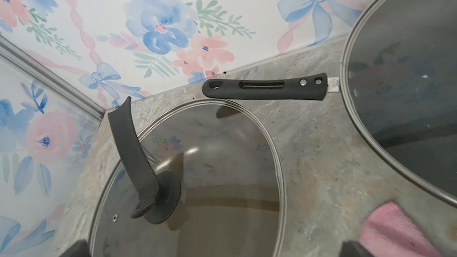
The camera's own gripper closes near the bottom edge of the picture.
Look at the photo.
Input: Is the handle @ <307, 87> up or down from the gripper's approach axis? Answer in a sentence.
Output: To aim directly at the handle @ <307, 87>, the end effector must shift, in its own frame, down.
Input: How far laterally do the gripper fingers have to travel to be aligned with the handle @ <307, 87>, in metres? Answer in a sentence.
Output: The left/right gap between the gripper fingers and the handle @ <307, 87> measures 0.114 m to the right.
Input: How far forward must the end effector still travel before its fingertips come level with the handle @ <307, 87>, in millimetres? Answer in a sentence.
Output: For the fingertips to be even with the handle @ <307, 87>, the arm must advance 261 mm.
